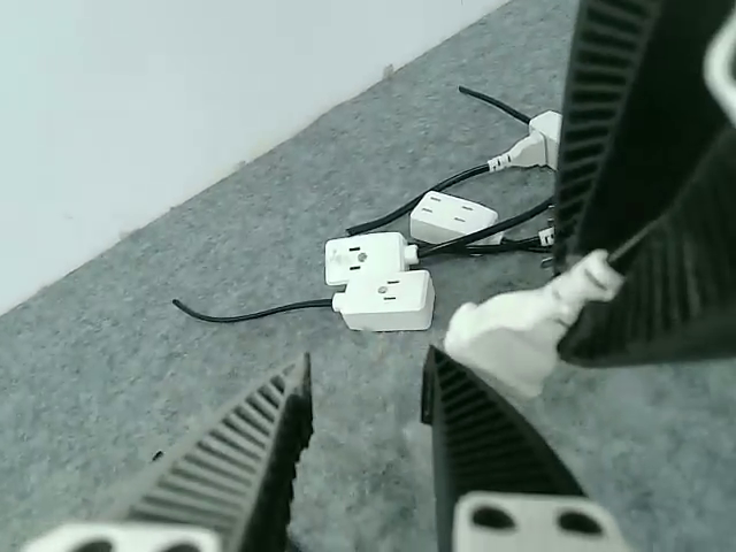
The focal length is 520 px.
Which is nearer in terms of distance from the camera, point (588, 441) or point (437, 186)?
point (588, 441)

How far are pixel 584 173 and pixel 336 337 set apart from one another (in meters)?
0.21

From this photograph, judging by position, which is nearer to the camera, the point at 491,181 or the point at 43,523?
the point at 43,523

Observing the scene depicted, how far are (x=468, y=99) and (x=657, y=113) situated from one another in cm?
39.1

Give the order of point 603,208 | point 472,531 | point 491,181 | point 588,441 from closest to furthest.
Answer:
point 472,531
point 603,208
point 588,441
point 491,181

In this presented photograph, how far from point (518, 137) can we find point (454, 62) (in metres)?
0.17

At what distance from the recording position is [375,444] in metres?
0.24

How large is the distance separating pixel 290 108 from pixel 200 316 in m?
0.24

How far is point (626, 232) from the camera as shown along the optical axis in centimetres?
9.7

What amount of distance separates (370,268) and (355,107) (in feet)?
0.84

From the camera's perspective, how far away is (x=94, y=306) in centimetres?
38.1

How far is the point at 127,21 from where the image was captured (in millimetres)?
378

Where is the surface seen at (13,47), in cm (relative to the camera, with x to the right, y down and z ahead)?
(-23.6, -15.3, 34.5)

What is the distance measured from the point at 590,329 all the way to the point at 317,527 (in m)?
0.17

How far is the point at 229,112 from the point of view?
0.45 metres

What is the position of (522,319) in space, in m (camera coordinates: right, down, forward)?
(0.032, 0.008, 0.105)

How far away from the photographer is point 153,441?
278mm

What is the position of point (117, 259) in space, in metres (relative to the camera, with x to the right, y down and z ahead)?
(-0.200, -0.014, 0.419)

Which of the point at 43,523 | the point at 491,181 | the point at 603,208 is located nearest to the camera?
the point at 603,208

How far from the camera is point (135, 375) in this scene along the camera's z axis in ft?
1.04

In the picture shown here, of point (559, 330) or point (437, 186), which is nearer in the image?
point (559, 330)

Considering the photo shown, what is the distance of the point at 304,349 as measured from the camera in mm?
295

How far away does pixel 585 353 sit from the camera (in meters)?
0.09
